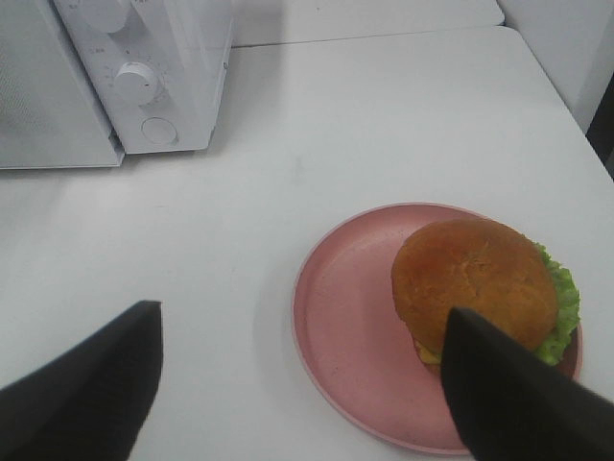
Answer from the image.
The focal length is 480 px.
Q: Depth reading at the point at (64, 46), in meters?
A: 0.436
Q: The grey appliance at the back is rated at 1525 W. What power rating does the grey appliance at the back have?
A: The grey appliance is rated at 1525 W.
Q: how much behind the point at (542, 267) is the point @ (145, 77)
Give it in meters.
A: 0.162
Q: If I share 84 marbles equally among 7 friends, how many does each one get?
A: Each friend gets 12 marbles.
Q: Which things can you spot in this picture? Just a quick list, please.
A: Burger-like bun, pink plate, white table, grey appliance with knobs, dark gripper fingers
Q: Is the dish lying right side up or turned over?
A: The dish is lying right side up, with food resting on it.
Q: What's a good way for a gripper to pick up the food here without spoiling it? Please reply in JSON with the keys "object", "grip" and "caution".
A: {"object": "burger-like bun with green leaf", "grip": "hold it gently from both sides and keep it level", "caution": "don't squeeze hard, or the bun may squash and the filling may slip out"}
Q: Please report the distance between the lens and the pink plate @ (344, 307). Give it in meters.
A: 0.375
